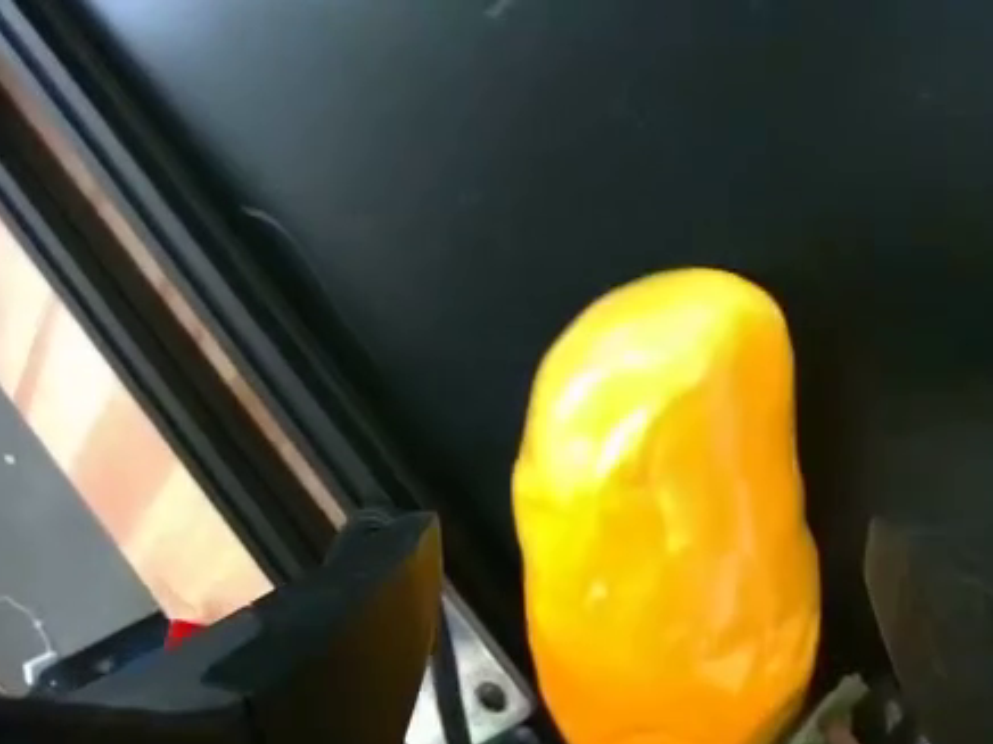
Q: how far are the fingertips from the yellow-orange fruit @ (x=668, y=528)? 2.5 cm.
